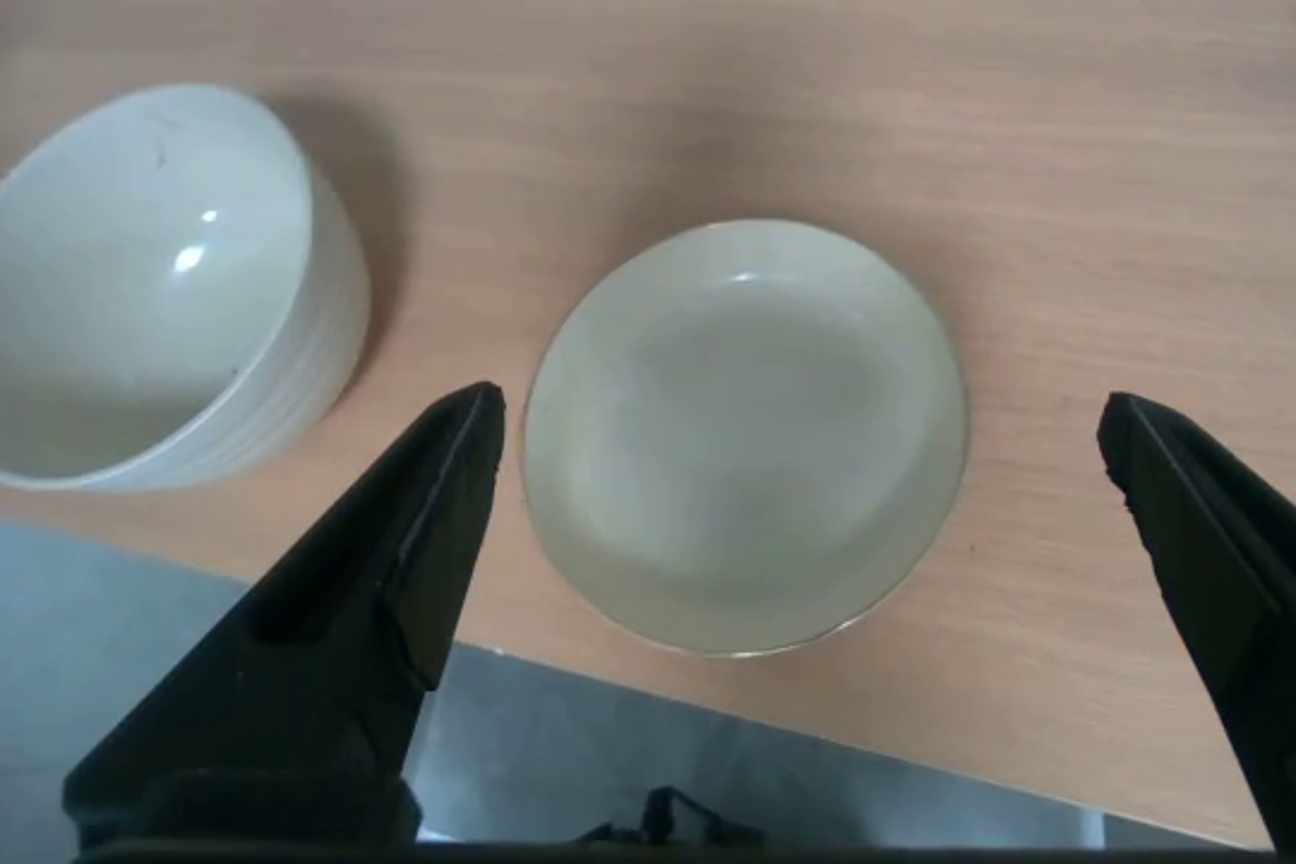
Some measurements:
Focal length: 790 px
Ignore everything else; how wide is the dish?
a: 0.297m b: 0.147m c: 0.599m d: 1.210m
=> b
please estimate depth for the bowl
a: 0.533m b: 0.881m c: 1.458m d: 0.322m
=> d
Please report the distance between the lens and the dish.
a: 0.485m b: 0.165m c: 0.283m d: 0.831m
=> c
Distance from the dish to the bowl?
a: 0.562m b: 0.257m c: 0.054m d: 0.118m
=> b
